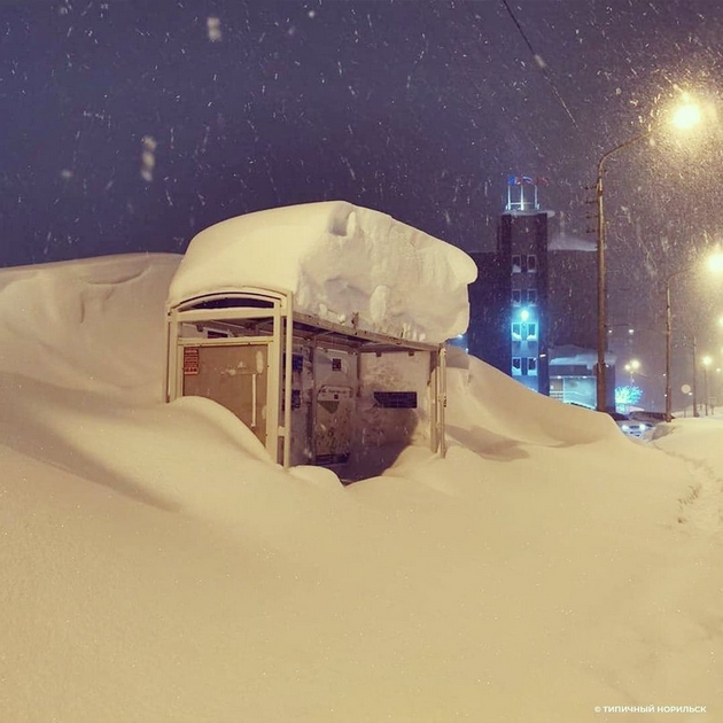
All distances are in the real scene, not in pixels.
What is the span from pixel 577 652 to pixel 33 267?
55.7 feet

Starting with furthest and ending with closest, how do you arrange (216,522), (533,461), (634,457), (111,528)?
(634,457)
(533,461)
(216,522)
(111,528)

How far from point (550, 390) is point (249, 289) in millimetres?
59508

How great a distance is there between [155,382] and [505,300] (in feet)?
177

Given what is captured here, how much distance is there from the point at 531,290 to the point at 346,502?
2332 inches

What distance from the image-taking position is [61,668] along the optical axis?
12.4 feet

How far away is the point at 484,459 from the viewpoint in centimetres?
1349

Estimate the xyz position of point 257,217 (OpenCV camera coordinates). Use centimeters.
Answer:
(-144, -200, 1023)

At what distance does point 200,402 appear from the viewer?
945cm

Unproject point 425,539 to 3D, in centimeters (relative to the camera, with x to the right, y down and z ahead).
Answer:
(66, 184, 760)

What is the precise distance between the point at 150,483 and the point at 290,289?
321 centimetres

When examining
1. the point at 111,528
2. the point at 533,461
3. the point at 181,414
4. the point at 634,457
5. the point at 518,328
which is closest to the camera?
the point at 111,528

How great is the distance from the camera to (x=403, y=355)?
14.0 m

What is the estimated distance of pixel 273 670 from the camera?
4273mm

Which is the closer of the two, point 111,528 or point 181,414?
point 111,528

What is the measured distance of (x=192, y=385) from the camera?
984 centimetres

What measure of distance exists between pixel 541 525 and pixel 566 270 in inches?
2542

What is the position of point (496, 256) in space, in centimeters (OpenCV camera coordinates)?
(1205, -938, 6581)

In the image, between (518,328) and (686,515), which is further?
(518,328)

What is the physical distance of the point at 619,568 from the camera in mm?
7660

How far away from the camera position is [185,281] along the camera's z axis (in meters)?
9.88

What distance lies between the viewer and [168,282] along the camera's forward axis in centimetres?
1997

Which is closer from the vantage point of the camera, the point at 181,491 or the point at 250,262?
the point at 181,491
